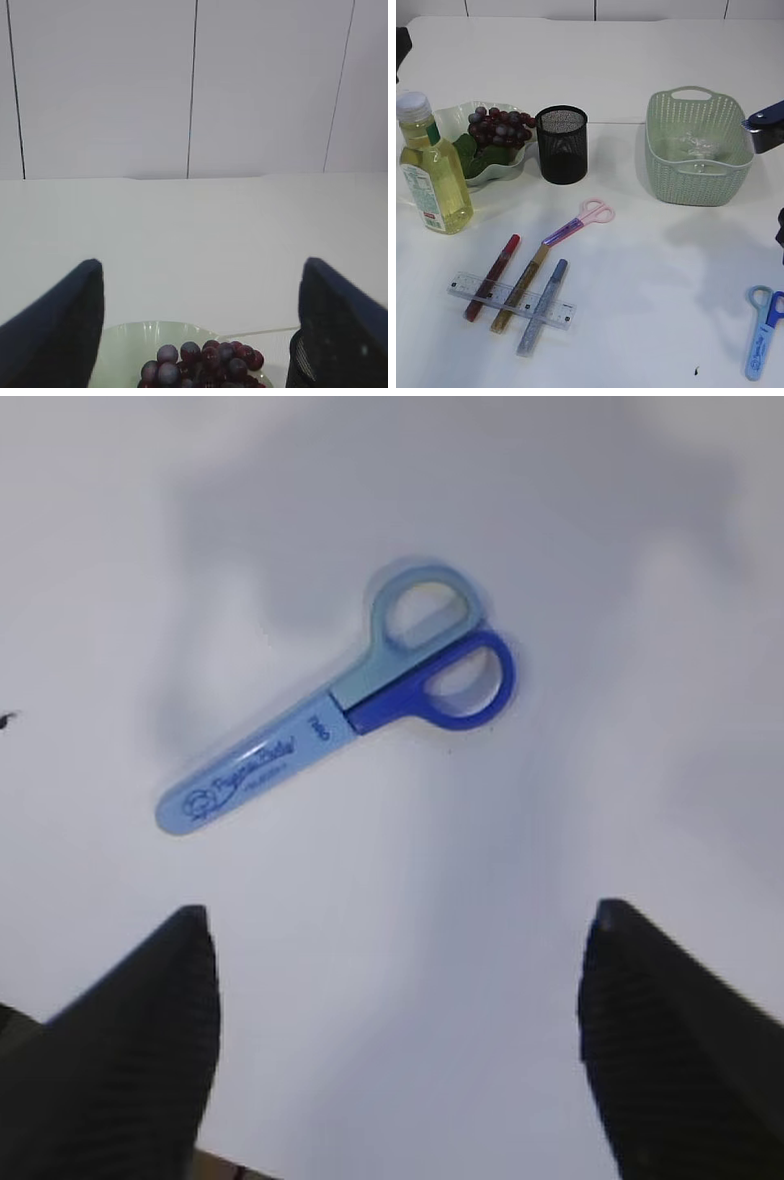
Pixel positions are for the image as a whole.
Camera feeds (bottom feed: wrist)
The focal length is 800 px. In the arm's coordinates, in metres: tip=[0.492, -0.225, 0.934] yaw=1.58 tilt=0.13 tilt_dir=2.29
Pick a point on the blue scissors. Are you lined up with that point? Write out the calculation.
Blue scissors: at (339, 715)
Spot straight below the gripper: (347, 695)
Gap right in the picture ≈ -0.003 m
Gap up in the picture ≈ -0.006 m
Picture right, in the arm's axes = (cos(yaw), sin(yaw)) = (cos(1.58), sin(1.58)) = (-0.009, 1.000)
Picture up, in the arm's axes = (-sin(yaw), cos(yaw)) = (-1.000, -0.009)
Move = gap right * picture right + gap up * picture up = -0.003 * (-0.009, 1.000) + (-0.006) * (-1.000, -0.009) = (0.006, -0.003) m
Target = tip + move = (0.492, -0.225) + (0.006, -0.003) = (0.498, -0.228) m
Distance to move = sqrt(0.006^2 + (-0.003)^2) = 0.007 m
Lined up (within 0.02 m)? 0.007 < 0.02, so yes
